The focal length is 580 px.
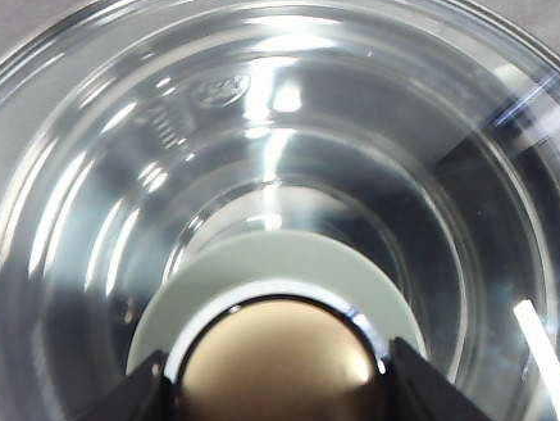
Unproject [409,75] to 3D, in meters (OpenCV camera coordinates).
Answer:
(0.045, -0.047, 0.205)

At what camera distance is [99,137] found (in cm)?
21.3

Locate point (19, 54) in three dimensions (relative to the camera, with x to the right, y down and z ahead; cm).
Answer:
(-7.8, -4.7, 17.7)

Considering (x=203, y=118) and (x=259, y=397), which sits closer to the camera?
(x=259, y=397)

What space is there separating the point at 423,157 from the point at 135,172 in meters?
0.123

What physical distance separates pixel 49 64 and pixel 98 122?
0.097 ft

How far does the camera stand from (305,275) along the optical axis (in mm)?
131

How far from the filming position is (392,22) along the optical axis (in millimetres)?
191

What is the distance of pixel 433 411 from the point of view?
90 mm

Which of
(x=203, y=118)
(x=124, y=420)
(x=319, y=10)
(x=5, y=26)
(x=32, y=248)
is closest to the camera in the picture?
(x=124, y=420)

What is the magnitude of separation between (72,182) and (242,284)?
0.407ft

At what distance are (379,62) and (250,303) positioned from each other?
0.121m

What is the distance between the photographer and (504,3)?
40.9 cm

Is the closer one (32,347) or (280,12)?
(280,12)

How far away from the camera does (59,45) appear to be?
0.181 m

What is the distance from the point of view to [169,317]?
13.3 centimetres

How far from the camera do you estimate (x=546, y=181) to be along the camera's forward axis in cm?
19.9

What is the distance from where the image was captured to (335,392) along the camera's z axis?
0.106 meters

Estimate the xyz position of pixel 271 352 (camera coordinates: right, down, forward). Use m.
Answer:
(-0.002, 0.026, 0.108)

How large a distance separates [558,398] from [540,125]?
0.091m

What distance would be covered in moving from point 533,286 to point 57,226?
0.584ft

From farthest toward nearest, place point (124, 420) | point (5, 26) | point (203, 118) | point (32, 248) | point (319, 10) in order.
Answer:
point (5, 26)
point (203, 118)
point (32, 248)
point (319, 10)
point (124, 420)

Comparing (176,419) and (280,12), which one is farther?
(280,12)
